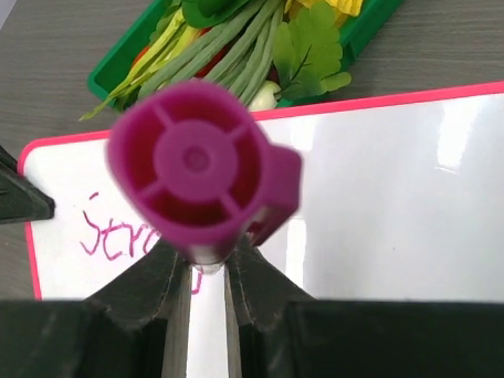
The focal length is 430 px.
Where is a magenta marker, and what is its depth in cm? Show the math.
Position in the image: (196, 166)
Opposite edges: (149, 223), (252, 120)
Apparent span = √((252 - 149)² + (223 - 120)²) = 146 px
True span ≈ 2.3 cm
Depth = focal length · true span / apparent span = 430 · 2.3 / 146 = 6.8 cm
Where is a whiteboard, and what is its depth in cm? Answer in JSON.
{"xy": [437, 189], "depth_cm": 22.3}
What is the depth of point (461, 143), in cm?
21.8
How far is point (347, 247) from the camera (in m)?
0.239
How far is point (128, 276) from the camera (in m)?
0.093
